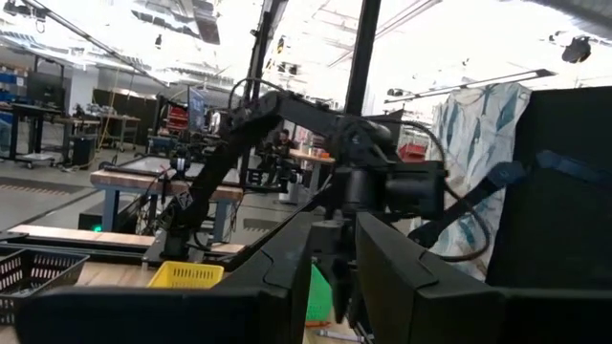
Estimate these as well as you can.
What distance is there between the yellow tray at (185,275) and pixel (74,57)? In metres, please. 5.8 m.
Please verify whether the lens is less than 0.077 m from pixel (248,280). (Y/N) Y.
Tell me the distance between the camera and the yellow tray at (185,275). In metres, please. 0.6 m.
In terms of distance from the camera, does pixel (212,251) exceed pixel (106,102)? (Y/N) N.
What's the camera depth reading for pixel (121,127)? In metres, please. 5.2 m.
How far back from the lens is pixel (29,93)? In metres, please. 4.7 m.
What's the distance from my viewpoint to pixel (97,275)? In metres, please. 0.6 m.
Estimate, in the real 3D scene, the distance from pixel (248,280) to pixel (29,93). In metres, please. 6.5 m.
